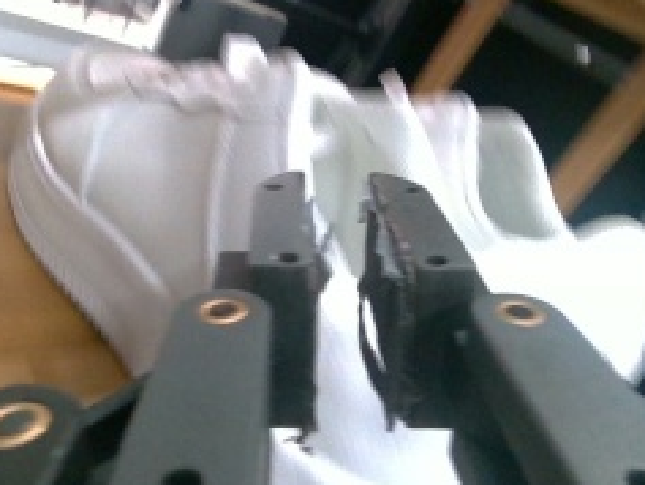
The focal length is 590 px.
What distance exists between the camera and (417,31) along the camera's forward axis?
1.58m

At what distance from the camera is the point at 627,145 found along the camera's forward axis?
1209mm

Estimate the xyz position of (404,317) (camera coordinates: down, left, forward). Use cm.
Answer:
(1.0, -1.1, 8.3)

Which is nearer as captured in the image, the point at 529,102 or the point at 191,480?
the point at 191,480

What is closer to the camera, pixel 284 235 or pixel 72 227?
pixel 284 235

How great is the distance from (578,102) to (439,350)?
4.301ft

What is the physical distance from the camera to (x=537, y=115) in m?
1.30

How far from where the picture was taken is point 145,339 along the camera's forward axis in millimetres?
181

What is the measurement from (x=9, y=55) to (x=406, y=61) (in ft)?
3.74

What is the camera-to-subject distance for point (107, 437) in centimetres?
6.5

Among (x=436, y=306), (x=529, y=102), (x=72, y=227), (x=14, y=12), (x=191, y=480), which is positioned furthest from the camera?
(x=14, y=12)

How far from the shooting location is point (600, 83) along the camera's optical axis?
1.23 m

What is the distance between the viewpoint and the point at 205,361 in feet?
0.21

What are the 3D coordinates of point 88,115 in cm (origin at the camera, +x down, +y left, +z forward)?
(-4.6, 8.5, 21.0)

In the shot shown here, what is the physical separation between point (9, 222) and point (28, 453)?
0.641 feet

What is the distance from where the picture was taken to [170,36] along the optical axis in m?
1.50
